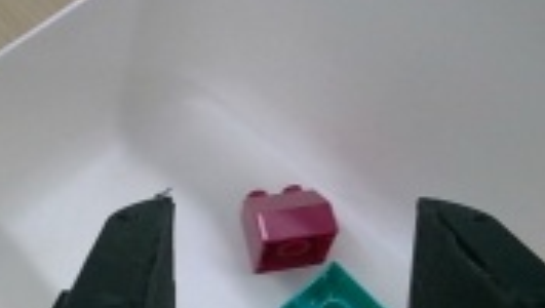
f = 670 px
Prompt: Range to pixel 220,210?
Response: Around 29.9 cm

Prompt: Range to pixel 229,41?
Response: Around 29.3 cm

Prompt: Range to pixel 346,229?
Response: Around 29.8 cm

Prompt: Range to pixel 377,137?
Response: Around 27.3 cm

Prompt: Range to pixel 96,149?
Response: Around 30.1 cm

